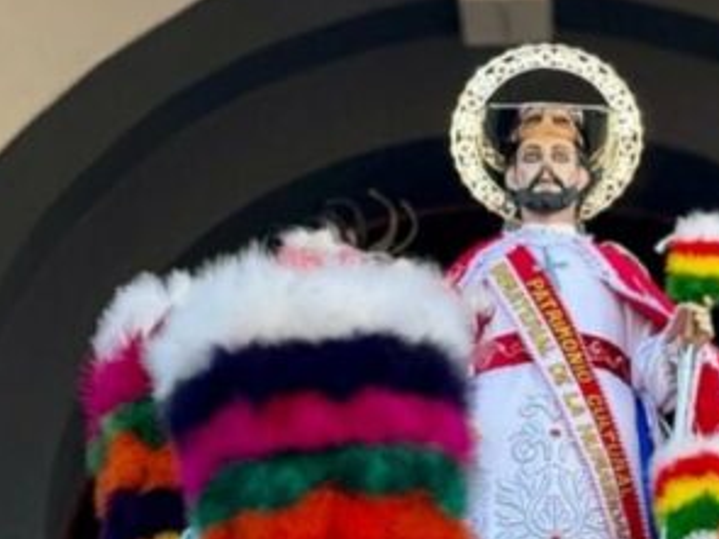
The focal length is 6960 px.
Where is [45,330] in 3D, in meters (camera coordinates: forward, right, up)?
(17.51, -0.79, -0.15)

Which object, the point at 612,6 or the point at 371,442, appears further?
the point at 612,6

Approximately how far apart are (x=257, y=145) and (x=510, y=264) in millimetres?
4462

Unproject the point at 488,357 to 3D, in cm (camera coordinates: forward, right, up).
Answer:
(1318, 24, -17)

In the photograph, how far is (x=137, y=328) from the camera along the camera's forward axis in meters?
12.4

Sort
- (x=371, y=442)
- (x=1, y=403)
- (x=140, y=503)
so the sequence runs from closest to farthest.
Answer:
1. (x=371, y=442)
2. (x=140, y=503)
3. (x=1, y=403)

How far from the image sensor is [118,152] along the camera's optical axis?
1751 centimetres

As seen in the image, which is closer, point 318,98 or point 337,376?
point 337,376

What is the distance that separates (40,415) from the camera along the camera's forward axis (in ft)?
56.8

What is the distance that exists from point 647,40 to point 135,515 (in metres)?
5.80

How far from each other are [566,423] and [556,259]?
1.60ft

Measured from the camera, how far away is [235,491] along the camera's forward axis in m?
9.20

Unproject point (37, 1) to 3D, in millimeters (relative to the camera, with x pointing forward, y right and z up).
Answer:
(17426, -805, 671)

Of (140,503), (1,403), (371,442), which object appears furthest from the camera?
(1,403)

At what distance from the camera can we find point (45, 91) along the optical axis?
17.5m

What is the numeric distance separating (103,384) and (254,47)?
5102mm

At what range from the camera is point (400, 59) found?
58.7 feet

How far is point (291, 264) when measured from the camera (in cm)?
1000

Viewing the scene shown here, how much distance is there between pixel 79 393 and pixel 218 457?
25.7 feet

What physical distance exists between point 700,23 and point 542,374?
4680mm

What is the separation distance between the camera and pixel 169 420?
963cm

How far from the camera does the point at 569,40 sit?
58.6 feet

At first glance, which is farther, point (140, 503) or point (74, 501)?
point (74, 501)
